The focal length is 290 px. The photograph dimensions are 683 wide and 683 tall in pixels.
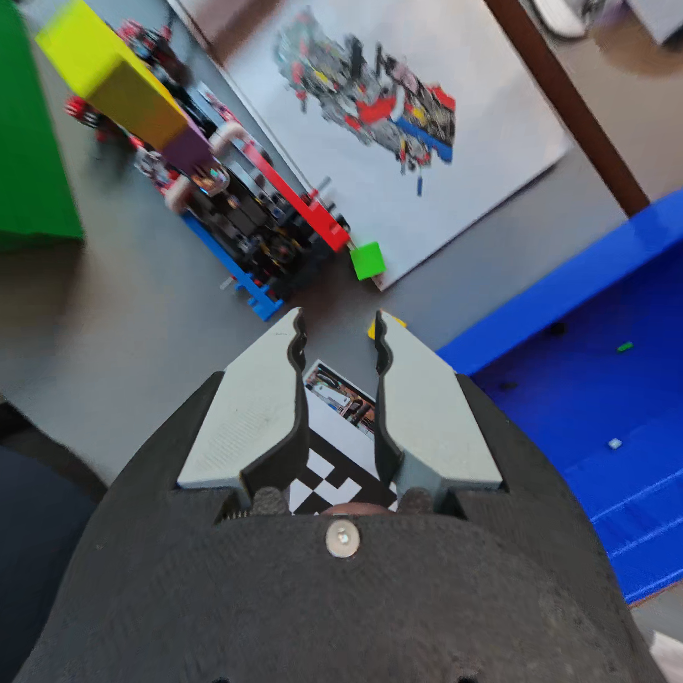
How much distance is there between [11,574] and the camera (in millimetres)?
227

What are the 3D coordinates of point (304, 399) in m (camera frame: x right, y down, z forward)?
(-0.012, 0.018, 0.090)

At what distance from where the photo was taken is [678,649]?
219mm

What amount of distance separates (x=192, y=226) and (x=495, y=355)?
0.233 m

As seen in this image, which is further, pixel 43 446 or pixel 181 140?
pixel 43 446

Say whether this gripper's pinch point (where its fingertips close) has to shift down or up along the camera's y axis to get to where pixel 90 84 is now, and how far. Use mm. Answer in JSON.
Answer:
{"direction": "up", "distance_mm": 92}

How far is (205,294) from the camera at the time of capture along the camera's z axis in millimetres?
279

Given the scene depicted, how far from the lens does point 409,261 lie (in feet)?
0.862

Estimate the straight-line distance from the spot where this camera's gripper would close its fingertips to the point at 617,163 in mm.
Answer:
286

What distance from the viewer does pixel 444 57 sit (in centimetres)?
23.0

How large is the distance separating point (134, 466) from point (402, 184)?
0.880 feet

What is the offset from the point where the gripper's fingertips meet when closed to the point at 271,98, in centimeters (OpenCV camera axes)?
(-5.8, -19.0, 8.8)

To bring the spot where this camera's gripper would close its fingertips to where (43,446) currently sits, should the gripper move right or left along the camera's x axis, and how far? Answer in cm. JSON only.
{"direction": "left", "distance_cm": 31.6}

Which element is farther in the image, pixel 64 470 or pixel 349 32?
pixel 64 470

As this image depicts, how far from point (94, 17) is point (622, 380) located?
0.434 metres

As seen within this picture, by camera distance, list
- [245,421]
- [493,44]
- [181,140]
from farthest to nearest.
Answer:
[493,44] → [181,140] → [245,421]

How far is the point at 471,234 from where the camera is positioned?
25.9 centimetres

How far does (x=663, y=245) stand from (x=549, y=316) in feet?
0.225

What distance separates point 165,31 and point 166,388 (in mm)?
304

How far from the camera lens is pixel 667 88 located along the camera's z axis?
231 mm

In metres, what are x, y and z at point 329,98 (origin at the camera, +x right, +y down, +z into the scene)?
(-0.010, -0.203, 0.239)

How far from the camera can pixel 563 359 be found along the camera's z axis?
0.273 metres

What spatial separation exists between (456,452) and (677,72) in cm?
27.3

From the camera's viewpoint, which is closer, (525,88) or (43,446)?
(525,88)

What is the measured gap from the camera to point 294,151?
0.248 metres

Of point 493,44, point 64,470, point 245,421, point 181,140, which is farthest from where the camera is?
point 64,470

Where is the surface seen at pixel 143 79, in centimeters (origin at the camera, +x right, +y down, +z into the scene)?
(-8.8, -11.7, 12.8)
